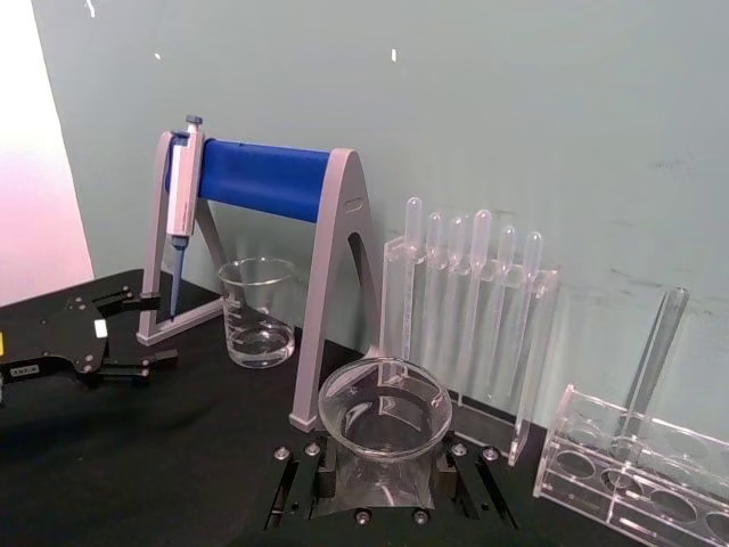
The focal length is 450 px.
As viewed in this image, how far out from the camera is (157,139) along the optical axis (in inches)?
29.02

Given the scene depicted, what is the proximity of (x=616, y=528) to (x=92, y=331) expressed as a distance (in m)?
0.46

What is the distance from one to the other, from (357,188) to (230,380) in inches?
10.90

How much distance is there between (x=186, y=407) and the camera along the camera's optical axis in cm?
48.4

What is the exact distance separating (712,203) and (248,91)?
514mm

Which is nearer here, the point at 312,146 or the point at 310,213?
the point at 310,213

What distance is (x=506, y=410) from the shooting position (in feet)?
1.62

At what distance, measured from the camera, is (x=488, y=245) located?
394mm

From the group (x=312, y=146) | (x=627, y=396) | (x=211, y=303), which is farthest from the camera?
(x=211, y=303)

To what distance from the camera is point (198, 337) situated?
2.039ft

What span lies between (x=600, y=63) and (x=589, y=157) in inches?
2.83

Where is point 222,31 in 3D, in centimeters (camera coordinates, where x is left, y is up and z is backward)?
(18.1, 31.6, -57.9)

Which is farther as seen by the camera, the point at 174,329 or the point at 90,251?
the point at 90,251

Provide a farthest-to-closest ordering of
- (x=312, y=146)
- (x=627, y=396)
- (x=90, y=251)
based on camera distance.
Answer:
(x=90, y=251) > (x=312, y=146) > (x=627, y=396)

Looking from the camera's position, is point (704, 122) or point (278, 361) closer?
point (704, 122)

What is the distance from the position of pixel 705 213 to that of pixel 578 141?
10.8cm

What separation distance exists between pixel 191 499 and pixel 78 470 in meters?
0.12

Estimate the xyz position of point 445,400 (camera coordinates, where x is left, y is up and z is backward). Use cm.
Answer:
(-2.9, -4.3, -15.3)

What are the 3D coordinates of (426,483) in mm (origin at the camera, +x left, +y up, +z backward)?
(-21, -67, -142)

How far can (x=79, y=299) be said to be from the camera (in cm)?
40.0

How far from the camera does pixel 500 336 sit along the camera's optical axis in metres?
0.46

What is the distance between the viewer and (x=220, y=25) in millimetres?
578

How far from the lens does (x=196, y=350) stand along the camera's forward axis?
0.59 meters
